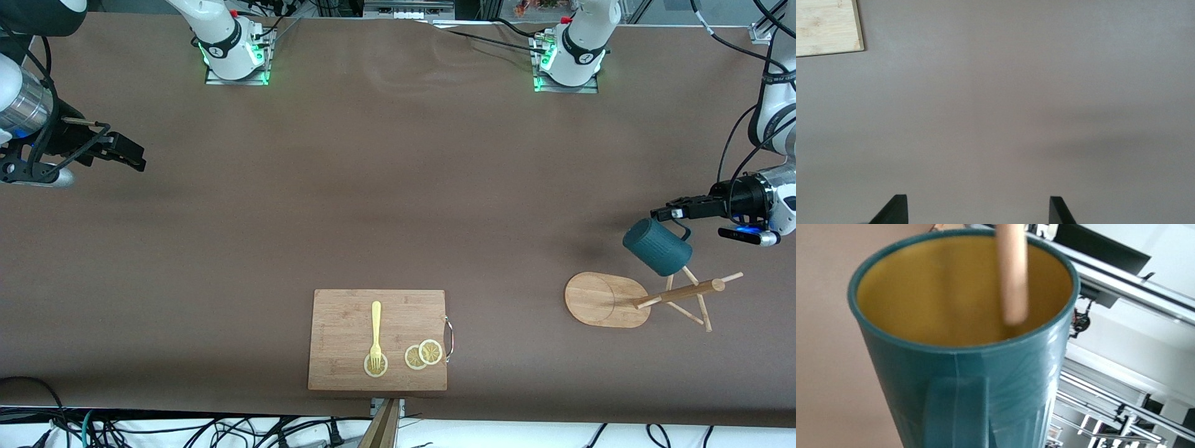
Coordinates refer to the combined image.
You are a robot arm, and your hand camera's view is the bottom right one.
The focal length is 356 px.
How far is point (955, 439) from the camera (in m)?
0.095
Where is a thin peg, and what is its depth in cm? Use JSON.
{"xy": [1009, 230], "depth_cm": 12.4}
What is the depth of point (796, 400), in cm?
47.3
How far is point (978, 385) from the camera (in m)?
0.106
